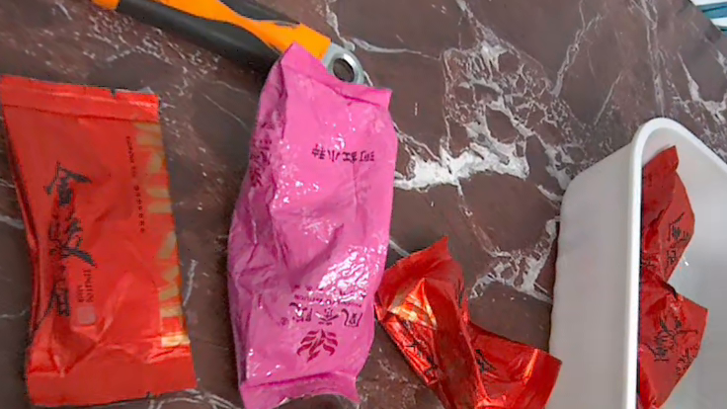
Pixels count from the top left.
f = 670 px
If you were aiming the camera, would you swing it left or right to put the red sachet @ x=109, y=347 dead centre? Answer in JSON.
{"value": "left"}

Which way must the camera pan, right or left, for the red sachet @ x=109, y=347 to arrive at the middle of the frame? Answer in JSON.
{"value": "left"}

